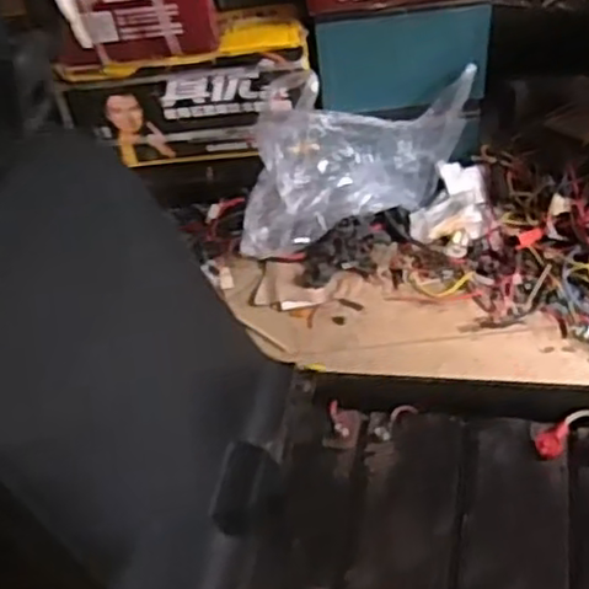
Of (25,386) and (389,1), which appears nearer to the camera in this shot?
(25,386)

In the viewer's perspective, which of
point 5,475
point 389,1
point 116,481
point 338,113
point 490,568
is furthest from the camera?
point 338,113

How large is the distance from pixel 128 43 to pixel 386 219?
0.406 m

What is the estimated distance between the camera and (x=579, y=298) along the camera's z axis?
3.506 feet

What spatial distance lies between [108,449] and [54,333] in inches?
3.26

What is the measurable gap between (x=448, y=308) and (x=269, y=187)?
0.291 m

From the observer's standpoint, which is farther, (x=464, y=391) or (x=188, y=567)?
(x=464, y=391)

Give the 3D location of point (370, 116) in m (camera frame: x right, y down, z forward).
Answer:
(0.104, -0.242, 1.104)

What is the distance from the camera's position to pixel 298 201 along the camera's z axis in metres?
1.092

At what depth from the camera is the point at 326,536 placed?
0.584 meters

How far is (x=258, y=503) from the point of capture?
1.943 ft

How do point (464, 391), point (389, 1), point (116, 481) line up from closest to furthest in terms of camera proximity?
point (116, 481)
point (464, 391)
point (389, 1)

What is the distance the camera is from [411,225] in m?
1.143

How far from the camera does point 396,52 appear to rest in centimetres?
105.2

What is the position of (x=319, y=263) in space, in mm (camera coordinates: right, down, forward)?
(36, -44, 1156)

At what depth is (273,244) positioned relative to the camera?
113.8 centimetres

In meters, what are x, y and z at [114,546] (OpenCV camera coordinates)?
(-0.101, 0.142, 0.488)

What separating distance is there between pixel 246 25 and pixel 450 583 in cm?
73.7

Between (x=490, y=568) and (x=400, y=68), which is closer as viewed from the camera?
(x=490, y=568)

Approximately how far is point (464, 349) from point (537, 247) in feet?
0.627

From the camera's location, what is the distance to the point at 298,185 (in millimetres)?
1098

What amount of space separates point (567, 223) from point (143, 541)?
79.2cm

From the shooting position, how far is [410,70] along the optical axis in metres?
1.072
